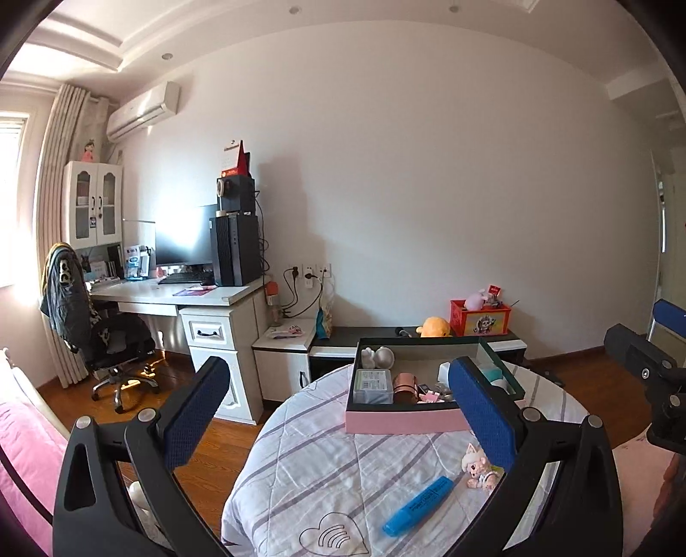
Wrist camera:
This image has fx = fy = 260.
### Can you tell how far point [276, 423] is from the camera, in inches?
14.4 in

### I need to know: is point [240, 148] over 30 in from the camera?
yes

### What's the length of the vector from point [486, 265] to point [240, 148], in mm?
1578 mm

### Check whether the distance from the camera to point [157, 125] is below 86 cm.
no

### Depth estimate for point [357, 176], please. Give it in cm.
143.1 cm

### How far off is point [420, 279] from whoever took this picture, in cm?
149.3 cm

